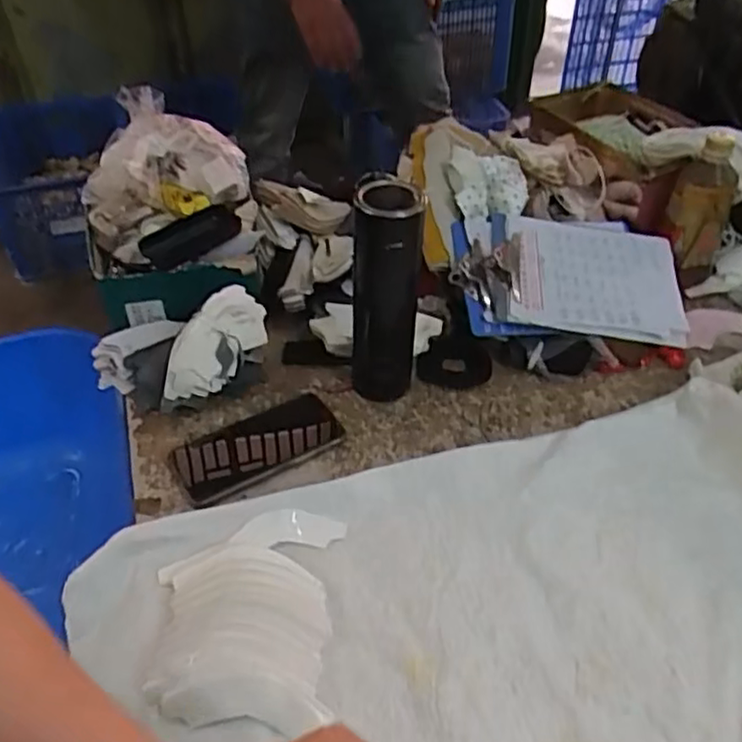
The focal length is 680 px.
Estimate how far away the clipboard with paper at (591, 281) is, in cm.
77.9
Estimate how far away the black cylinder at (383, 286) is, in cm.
66.3
